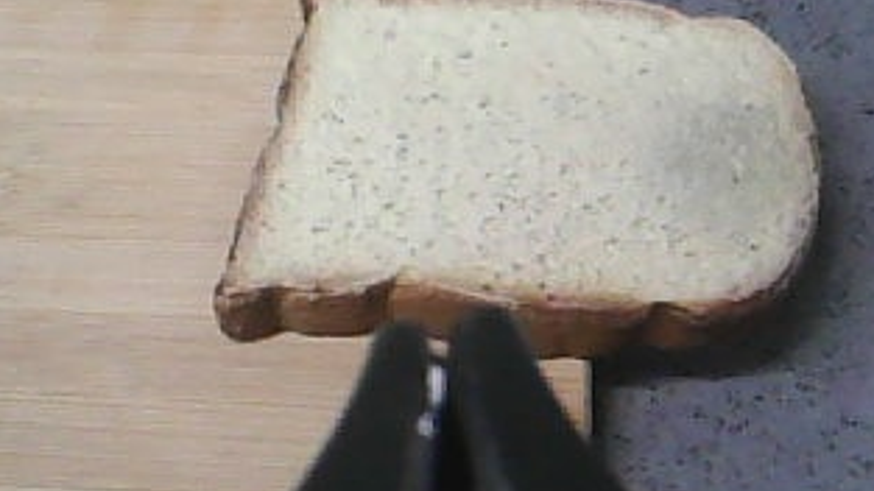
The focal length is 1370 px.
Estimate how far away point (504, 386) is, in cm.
9.8
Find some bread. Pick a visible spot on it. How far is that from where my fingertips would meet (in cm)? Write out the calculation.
Where the fingertips would meet: at (467, 422), depth ≈ 11.7 cm
Bread: at (593, 168), depth ≈ 33.8 cm
Ahead = object depth - fingertip depth = 33.8 - 11.7 = 22.1 cm
Right of the fingertips ≈ 3.7 cm
Down from the fingertips ≈ -0.2 cm
Distance = √(ahead² + right² + down²) = √(22.1² + 3.7² + (-0.2)²) = 22.4 cm
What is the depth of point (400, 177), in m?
0.339
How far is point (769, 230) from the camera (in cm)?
32.3
